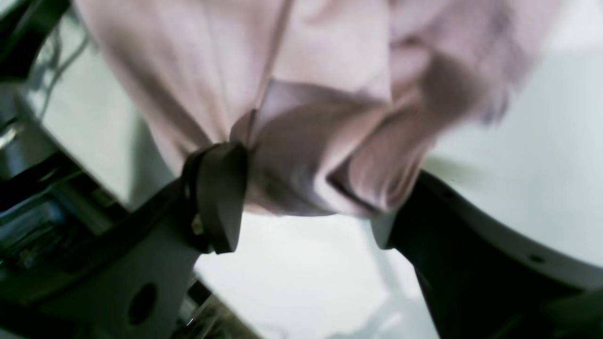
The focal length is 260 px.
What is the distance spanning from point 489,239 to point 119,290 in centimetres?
8.2

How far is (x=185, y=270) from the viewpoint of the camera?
0.259 ft

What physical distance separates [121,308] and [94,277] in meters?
0.012

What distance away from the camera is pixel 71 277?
49mm

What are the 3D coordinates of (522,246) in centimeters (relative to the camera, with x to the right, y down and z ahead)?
(4.8, 1.7, 5.6)

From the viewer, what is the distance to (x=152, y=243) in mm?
64

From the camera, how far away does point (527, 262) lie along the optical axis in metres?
0.050

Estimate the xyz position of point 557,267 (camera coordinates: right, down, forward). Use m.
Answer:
(0.049, 0.019, 0.049)

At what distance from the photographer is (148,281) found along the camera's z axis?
64mm

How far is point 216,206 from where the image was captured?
0.256 ft

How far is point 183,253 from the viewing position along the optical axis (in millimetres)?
77

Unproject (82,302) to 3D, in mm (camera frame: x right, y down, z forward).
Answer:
(-41, 25, 47)

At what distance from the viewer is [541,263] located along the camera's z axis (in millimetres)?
50

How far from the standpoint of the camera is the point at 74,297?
46 millimetres
